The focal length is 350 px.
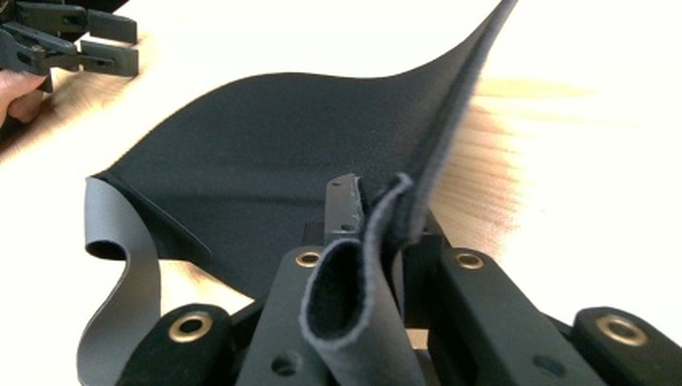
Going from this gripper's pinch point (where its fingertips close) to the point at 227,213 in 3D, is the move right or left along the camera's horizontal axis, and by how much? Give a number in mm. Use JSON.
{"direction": "left", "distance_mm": 66}

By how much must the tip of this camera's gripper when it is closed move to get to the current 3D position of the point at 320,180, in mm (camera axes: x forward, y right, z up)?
(55, -18, 12)

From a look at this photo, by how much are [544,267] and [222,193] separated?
0.149 m

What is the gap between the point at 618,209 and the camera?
0.391 ft

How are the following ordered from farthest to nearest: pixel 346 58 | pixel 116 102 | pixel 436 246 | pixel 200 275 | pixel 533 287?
pixel 116 102 → pixel 346 58 → pixel 200 275 → pixel 533 287 → pixel 436 246

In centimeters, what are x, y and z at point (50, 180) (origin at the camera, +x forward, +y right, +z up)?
(25.8, -21.6, 0.9)

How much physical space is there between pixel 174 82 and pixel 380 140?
0.650 ft

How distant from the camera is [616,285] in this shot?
10.7cm

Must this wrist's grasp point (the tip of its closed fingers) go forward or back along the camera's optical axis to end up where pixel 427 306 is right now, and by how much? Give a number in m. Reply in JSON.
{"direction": "back", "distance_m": 0.033}

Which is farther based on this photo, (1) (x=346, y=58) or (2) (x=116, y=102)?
(2) (x=116, y=102)

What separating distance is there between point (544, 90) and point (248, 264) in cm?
15.6

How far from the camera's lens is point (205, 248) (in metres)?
0.173

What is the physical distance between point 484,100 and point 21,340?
0.857ft

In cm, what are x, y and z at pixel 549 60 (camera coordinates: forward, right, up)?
(16.6, 10.0, 6.3)

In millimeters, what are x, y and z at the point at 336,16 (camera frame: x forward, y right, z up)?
(248, -2, 125)

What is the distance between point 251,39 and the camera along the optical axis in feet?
0.894

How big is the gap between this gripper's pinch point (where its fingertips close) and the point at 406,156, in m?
0.048

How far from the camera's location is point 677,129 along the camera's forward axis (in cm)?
12.8

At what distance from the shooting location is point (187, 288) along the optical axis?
6.53 inches

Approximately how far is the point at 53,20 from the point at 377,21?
0.835ft

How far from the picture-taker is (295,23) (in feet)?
0.865

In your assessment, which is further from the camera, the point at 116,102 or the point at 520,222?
the point at 116,102

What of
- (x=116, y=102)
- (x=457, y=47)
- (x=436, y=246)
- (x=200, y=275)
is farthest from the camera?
(x=116, y=102)

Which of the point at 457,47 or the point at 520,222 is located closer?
the point at 520,222

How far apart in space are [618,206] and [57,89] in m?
0.463

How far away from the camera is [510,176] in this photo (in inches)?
5.49

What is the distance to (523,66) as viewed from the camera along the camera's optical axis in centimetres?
16.9
